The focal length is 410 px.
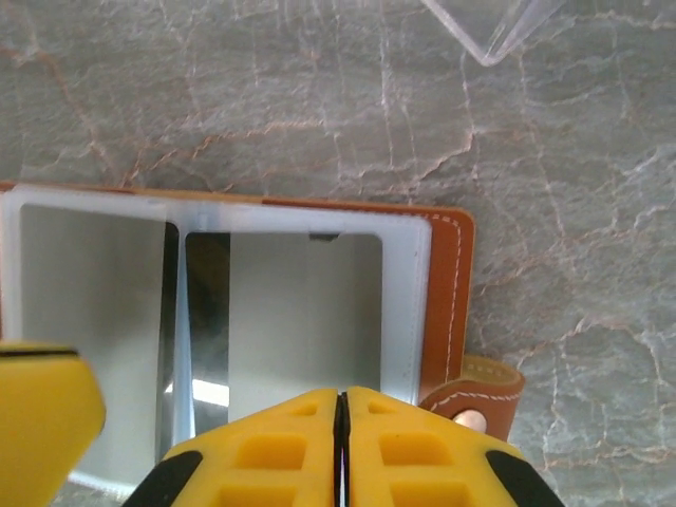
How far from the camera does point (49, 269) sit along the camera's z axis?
133 mm

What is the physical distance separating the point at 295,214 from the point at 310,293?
0.072 ft

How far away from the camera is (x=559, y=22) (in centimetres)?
10.3

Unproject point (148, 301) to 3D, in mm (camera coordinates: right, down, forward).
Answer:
(-59, 16, 126)

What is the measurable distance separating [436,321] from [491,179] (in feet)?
0.14

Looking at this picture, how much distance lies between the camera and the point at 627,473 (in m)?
0.11

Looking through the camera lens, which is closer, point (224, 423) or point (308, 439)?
point (308, 439)

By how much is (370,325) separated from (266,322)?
1.15 inches

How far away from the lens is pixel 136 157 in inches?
5.12

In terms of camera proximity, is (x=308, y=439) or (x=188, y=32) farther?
(x=188, y=32)

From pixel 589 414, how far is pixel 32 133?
0.19 m

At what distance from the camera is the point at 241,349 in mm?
119

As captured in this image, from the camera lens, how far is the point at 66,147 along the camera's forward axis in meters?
0.13

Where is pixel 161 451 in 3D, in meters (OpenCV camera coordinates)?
(-0.057, 0.064, 0.130)

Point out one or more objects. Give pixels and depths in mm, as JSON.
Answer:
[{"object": "snap strap", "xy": [475, 396], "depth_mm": 99}]

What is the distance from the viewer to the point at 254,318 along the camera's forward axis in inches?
4.63

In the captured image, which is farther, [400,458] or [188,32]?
[188,32]

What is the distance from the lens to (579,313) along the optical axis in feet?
0.36
